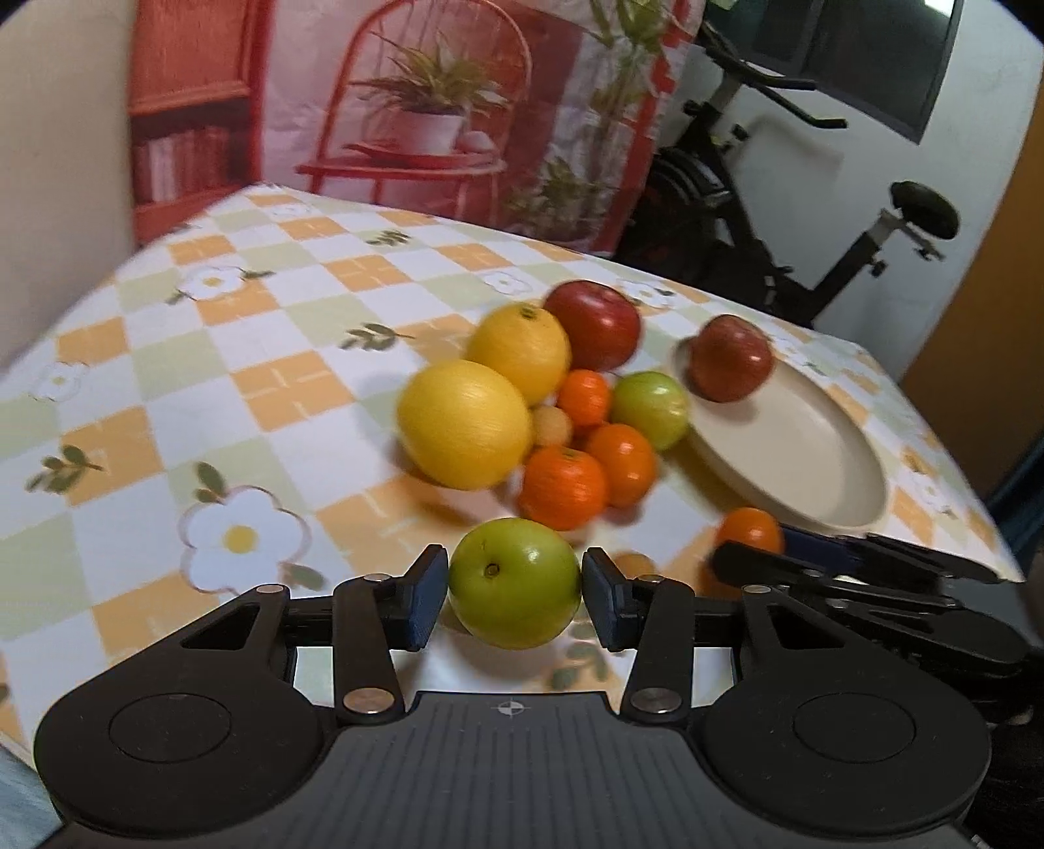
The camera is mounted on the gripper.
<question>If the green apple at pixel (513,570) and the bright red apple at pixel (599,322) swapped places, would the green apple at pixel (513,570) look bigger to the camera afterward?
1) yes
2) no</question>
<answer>2) no</answer>
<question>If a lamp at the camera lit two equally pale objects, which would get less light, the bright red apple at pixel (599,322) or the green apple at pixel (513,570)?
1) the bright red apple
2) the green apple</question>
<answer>1) the bright red apple</answer>
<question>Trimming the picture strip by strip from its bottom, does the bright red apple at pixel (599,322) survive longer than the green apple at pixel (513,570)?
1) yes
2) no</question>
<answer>1) yes</answer>
